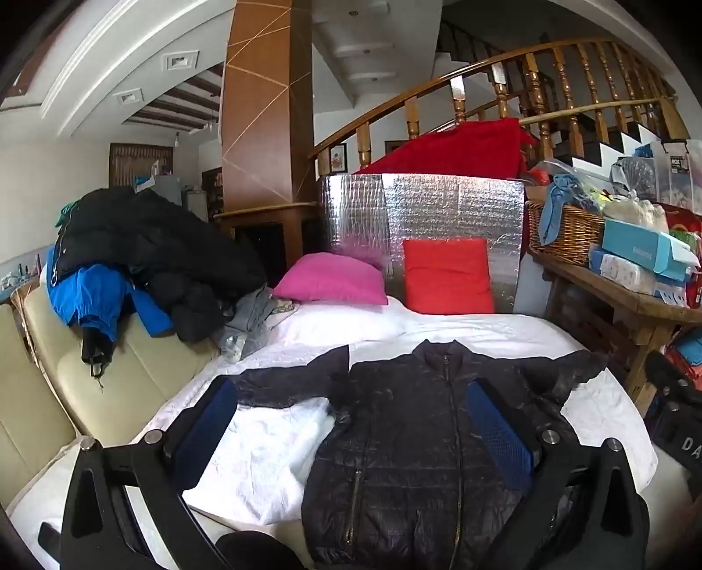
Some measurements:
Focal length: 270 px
depth at pixel column 469, row 299 = 39.9 inches
depth of pixel column 229, row 486 = 13.7 inches
pixel column 541, row 367 z distance from camera = 19.0 inches
relative depth pixel column 357, row 100 wrt pixel column 267, row 318 = 105.3 inches
additional distance pixel column 509, row 326 beyond pixel column 411, row 525 = 22.4 inches
